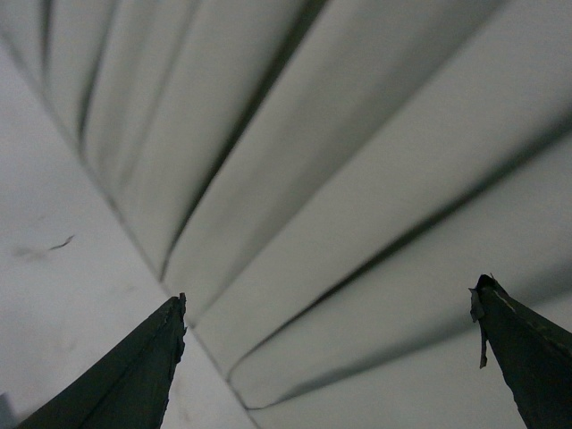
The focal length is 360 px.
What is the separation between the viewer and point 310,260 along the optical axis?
29.1 cm

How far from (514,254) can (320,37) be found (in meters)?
0.167

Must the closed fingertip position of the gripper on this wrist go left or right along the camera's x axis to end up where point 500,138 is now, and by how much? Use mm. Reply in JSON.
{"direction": "right", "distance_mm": 100}

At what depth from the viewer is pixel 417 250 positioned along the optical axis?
0.761ft

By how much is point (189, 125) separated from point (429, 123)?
21.7cm

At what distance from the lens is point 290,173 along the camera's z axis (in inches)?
11.05

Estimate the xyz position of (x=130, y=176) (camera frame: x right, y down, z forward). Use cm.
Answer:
(-20.0, -5.4, 45.3)

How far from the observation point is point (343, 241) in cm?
26.5

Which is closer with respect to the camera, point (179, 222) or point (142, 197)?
point (179, 222)

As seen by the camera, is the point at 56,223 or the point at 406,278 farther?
the point at 56,223

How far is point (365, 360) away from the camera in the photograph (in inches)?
11.69

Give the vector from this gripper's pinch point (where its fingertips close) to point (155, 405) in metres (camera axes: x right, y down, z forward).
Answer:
(-0.039, 0.022, -0.017)

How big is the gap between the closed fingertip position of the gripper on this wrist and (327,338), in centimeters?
23.1

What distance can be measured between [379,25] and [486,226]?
0.413ft

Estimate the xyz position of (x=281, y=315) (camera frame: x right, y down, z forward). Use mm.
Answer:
(-5, 92, 339)

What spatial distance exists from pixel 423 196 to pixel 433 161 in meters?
0.022

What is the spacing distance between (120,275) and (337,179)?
1.179ft

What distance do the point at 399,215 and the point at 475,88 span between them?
0.279 feet

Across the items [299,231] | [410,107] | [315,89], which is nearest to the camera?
[410,107]

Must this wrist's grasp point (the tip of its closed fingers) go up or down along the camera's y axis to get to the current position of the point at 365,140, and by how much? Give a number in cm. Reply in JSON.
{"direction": "up", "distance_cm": 7.2}

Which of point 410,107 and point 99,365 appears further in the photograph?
point 410,107

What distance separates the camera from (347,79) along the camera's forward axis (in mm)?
215

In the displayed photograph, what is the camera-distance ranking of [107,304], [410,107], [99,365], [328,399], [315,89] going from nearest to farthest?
1. [99,365]
2. [410,107]
3. [315,89]
4. [328,399]
5. [107,304]

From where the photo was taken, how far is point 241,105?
28.5 centimetres

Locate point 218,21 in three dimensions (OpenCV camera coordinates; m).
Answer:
(-0.049, -0.143, 0.254)

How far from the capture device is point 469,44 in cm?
17.1

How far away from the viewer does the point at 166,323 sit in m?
0.088
